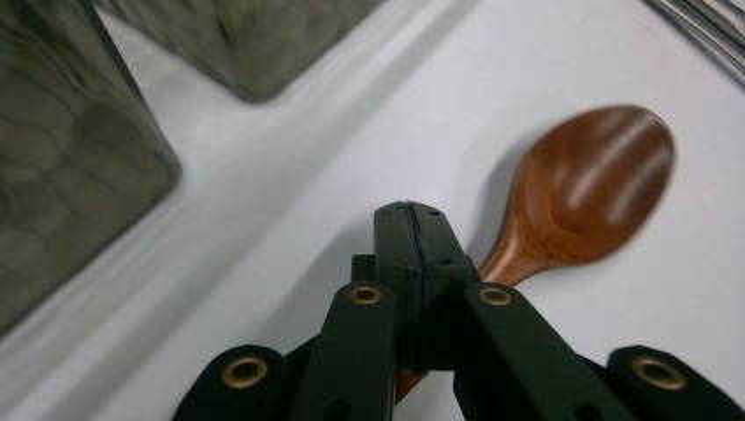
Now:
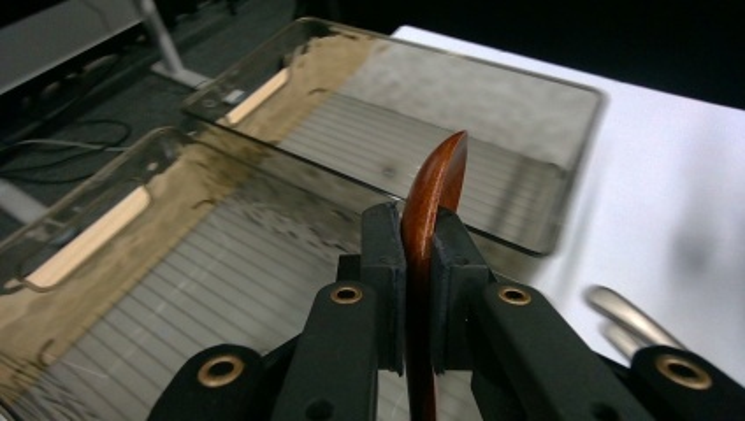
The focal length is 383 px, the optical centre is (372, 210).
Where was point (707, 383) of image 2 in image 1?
on the gripper
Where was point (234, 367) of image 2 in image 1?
on the gripper
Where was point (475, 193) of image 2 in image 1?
out of view
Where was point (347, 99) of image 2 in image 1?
out of view
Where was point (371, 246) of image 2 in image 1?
on the gripper
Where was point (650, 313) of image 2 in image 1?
out of view
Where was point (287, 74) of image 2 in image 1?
out of view
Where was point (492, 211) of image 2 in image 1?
out of view
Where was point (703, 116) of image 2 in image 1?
out of view
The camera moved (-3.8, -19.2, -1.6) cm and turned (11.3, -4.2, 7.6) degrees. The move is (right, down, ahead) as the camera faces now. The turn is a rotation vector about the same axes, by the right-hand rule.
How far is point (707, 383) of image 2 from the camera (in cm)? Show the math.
Match in image 1: it moves with the camera, so can't triangulate
Depth ~ 5.3 cm
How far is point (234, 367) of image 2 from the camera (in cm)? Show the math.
Match in image 1: it moves with the camera, so can't triangulate
Depth ~ 5.7 cm
